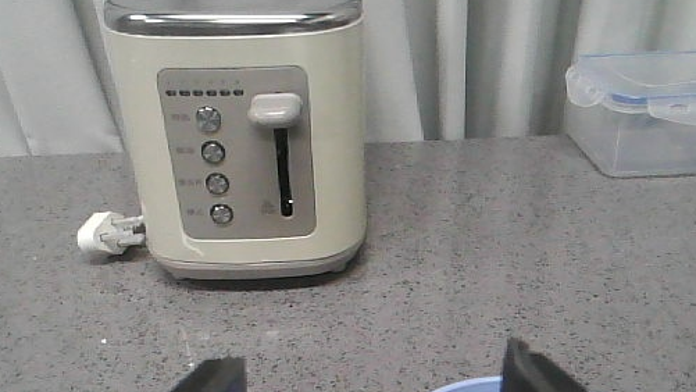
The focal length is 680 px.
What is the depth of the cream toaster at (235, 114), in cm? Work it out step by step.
Actual size ≈ 14.3 cm
Endpoints: (122, 117), (363, 112)
Apparent size = sqrt((363 - 122)^2 + (117 - 112)^2) = 241 px
Distance = focal length * actual size / apparent size = 680 * 14.3 / 241 = 40.3 cm
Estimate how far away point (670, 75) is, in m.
0.66
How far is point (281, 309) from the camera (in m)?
0.44
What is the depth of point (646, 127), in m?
0.57
